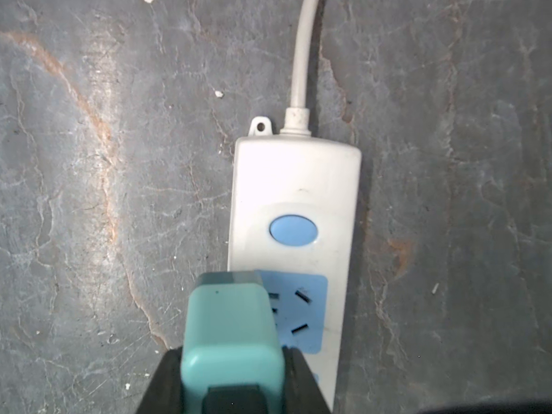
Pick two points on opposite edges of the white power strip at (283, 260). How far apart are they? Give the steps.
Real span ≈ 5.1 cm
Endpoints: (228, 255), (348, 268)
Span in the image = √((348 − 228)² + (268 − 255)²) = 121 px
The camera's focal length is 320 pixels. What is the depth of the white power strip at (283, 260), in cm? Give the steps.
Distance from the camera = focal length × real span ÷ span in the image = 320 × 5.1 ÷ 121 = 13.5 cm
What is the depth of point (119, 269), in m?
0.169
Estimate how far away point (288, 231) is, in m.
0.133
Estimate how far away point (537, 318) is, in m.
0.162
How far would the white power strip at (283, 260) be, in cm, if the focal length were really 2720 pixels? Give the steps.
Distance from the camera = focal length × real span ÷ span in the image = 2720 × 5.1 ÷ 121 = 114.6 cm
